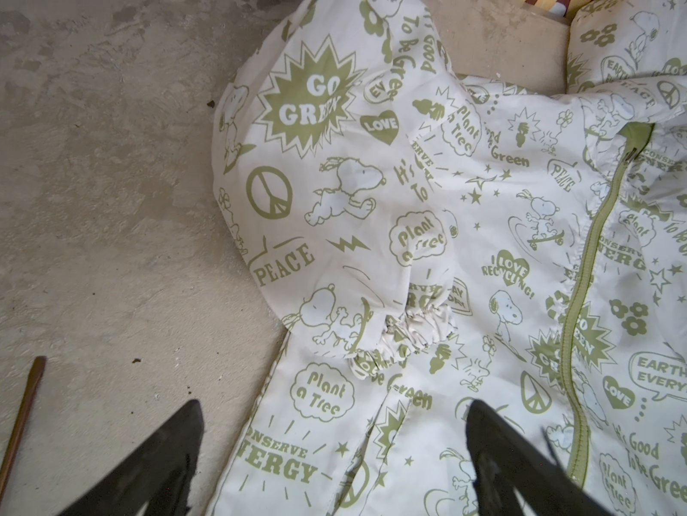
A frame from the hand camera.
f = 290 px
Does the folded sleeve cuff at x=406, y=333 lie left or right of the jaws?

right

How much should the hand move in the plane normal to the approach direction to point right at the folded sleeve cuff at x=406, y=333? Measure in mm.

50 mm right, 47 mm down

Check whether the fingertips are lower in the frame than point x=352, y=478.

no

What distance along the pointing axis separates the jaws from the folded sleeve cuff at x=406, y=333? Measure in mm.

93 mm

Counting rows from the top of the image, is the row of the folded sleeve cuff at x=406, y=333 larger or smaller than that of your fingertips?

smaller

